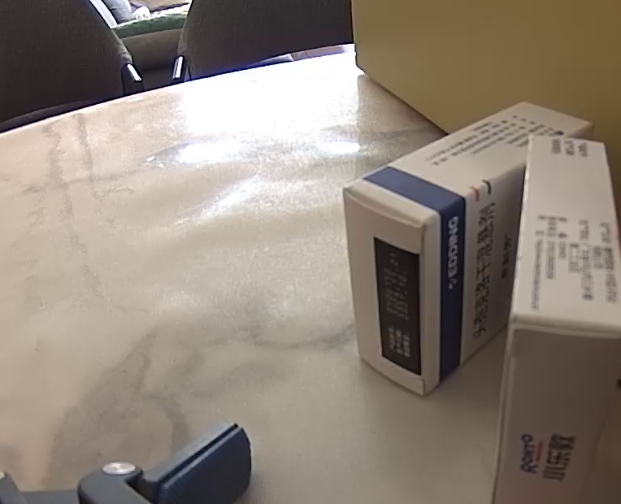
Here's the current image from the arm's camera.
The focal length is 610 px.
Between the blue-and-white box at [449, 250] and the narrow white box at [559, 332], which is nearer the lens? The narrow white box, I think.
Distance of the point at [571, 383] from the lens in centimeters? Approximately 9.1 cm.
Depth of the tan cardboard box at [604, 15] from the viewer in centimeters? The camera is 16.0 cm from the tan cardboard box at [604, 15].
So how far away from us is the marble table at [116, 250] in this picture in centimeters? It's 25.1 cm away.
Relative to the camera, is the point at [375, 490] nearer than the point at [445, 84]? Yes.
How far is the narrow white box at [559, 332] from the point at [445, 84] in centimeters? Looks like 22.0 cm.
Work out how far the point at [175, 361] is from the camera's viewpoint. Use centimeters. That's 19.0 cm.
Which one is more distant from the lens: the point at [510, 227] or the point at [54, 391]? It would be the point at [54, 391].
